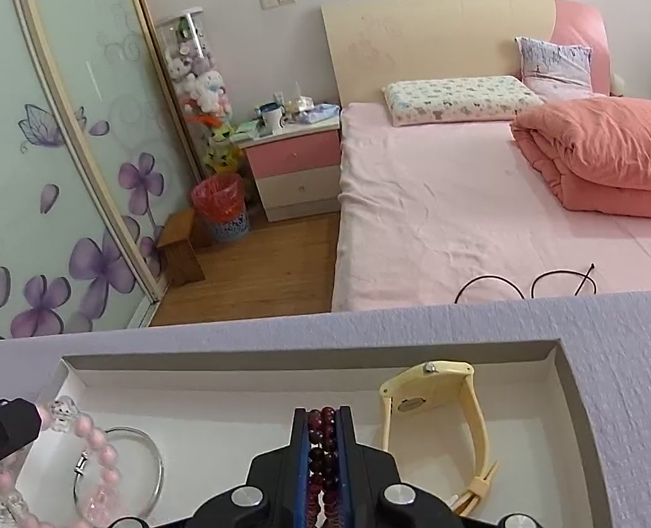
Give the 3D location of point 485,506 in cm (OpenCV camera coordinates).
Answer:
(7.3, 10.6, 13.9)

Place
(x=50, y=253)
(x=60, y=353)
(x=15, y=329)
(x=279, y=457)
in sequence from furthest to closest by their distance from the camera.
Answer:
(x=50, y=253)
(x=15, y=329)
(x=60, y=353)
(x=279, y=457)

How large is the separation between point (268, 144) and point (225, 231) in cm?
46.2

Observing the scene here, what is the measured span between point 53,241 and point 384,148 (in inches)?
46.59

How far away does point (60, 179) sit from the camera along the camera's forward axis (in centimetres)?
112.8

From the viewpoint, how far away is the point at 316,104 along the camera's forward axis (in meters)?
1.893

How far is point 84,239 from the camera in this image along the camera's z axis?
1240mm

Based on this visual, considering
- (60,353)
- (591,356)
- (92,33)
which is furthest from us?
(92,33)

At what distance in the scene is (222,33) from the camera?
1.713 m

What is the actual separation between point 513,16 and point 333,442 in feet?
6.931

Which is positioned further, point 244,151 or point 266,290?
point 244,151

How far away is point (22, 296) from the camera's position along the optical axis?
0.920 m

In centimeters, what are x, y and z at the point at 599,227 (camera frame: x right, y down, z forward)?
(66.4, -11.5, 77.8)

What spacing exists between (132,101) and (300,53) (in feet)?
2.763

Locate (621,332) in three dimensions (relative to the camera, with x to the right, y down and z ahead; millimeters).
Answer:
(195, 36, 199)

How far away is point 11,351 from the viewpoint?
32.0 cm

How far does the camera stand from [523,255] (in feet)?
2.443

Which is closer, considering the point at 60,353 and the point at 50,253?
the point at 60,353

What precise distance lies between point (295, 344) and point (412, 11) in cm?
187.8

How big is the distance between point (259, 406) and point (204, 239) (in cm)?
176.6

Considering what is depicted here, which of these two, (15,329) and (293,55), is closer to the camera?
(15,329)

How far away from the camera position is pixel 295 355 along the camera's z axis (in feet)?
0.662

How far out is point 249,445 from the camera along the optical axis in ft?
0.623
